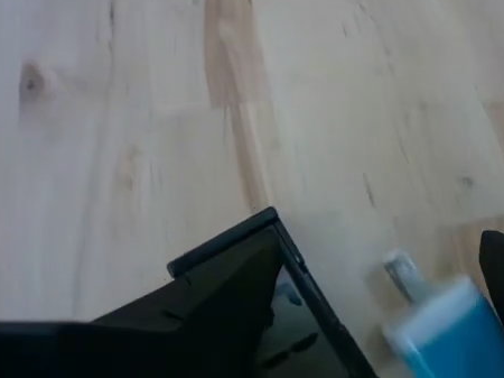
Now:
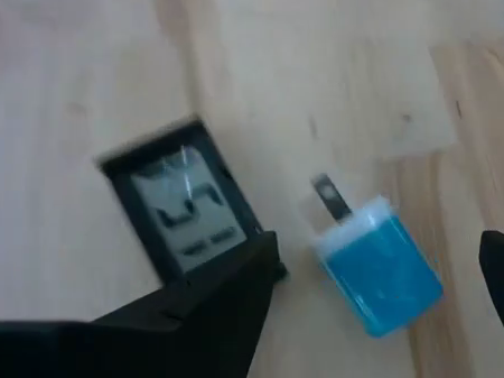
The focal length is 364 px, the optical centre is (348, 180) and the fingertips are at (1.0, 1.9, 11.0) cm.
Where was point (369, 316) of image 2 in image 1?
out of view
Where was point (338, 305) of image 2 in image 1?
out of view
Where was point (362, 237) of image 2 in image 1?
[449, 327]
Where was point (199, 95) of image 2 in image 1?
[252, 169]
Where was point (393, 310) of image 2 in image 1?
out of view
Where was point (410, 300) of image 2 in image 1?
out of view
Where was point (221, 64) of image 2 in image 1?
[273, 136]
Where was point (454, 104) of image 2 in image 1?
out of view
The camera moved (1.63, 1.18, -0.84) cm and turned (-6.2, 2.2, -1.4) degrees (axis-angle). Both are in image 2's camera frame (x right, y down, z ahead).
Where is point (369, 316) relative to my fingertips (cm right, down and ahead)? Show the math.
In image 1: out of view, so can't triangulate
Estimated depth ≈ 11.1 cm
Right of the camera = (x − centre x) × depth ÷ focal length = (369 − 348) × 11.1 ÷ 364 = 0.6 cm
Down from the camera = (y − centre y) × depth ÷ focal length = (316 − 180) × 11.1 ÷ 364 = 4.1 cm
Offset = (right, down, depth) − fingertips = (0.6, 4.1, 11.1) − (1.0, 1.9, 11.0) = (-0.4, 2.2, 0.1) cm
Is that point where the fingertips would close? no
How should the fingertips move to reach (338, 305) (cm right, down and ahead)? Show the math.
In image 1: out of view, so can't triangulate
Estimated depth ≈ 12.3 cm
Right of the camera = (x − centre x) × depth ÷ focal length = (338 − 348) × 12.3 ÷ 364 = -0.3 cm
Down from the camera = (y − centre y) × depth ÷ focal length = (305 − 180) × 12.3 ÷ 364 = 4.2 cm
Offset = (right, down, depth) − fingertips = (-0.3, 4.2, 12.3) − (1.0, 1.9, 11.0) = (-1.3, 2.3, 1.3) cm
Is that point where the fingertips would close? no
